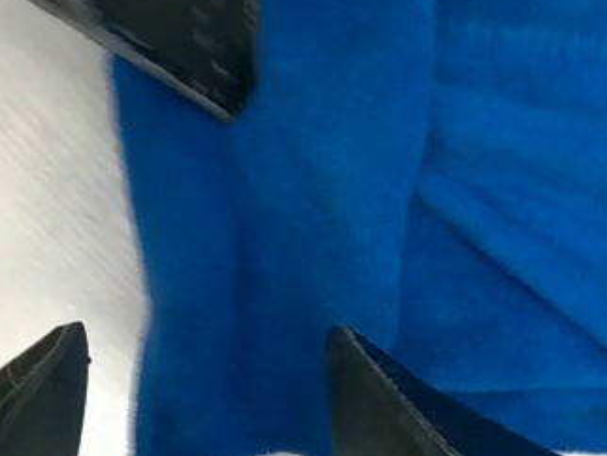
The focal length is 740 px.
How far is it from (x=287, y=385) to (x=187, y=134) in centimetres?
7.5

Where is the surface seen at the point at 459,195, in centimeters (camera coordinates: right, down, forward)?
(4.2, -0.9, 21.0)

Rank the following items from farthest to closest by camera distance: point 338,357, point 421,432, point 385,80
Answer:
point 385,80 → point 338,357 → point 421,432

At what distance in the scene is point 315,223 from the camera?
0.662ft

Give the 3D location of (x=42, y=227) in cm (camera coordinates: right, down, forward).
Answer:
(-7.6, 0.0, 20.8)

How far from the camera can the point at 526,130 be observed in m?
0.208

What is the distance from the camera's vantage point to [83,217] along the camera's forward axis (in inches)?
8.20

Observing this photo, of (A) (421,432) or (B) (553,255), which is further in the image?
(B) (553,255)

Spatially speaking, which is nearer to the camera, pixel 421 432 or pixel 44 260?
pixel 421 432

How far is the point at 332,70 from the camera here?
0.652 ft

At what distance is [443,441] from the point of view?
3.51 inches

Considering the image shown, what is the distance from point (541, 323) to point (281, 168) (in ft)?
0.281

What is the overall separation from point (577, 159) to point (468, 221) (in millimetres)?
33

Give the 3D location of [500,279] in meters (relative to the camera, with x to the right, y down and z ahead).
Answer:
(0.054, 0.015, 0.215)

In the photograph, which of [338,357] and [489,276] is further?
[489,276]

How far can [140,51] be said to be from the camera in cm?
15.1

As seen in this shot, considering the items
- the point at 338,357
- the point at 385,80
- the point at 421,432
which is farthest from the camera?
the point at 385,80

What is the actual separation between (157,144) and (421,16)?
7.6 cm

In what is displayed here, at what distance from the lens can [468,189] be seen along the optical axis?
210mm

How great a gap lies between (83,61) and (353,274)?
0.311 ft

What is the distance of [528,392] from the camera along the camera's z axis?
220 mm

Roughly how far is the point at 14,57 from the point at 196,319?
9.0 centimetres

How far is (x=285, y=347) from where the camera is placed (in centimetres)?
20.8
